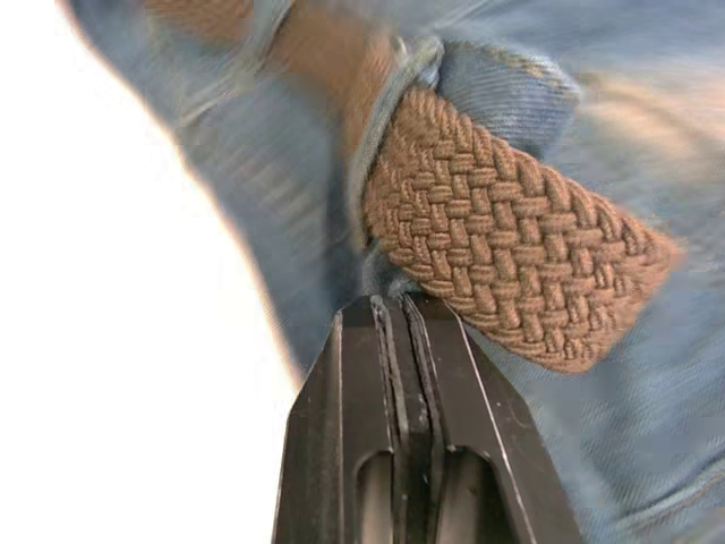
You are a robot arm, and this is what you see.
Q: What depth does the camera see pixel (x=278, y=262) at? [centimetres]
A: Pixel (x=278, y=262) sits about 13.6 centimetres away.
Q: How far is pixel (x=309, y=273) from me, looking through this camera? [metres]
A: Estimated at 0.130 metres.
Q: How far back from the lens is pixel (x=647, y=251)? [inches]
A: I'd estimate 3.0 inches.
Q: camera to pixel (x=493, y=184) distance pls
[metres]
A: I'd say 0.077 metres.
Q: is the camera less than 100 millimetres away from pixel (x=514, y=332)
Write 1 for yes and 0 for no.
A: 1
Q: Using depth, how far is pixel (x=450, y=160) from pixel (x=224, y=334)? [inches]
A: Around 3.7 inches, point to point.
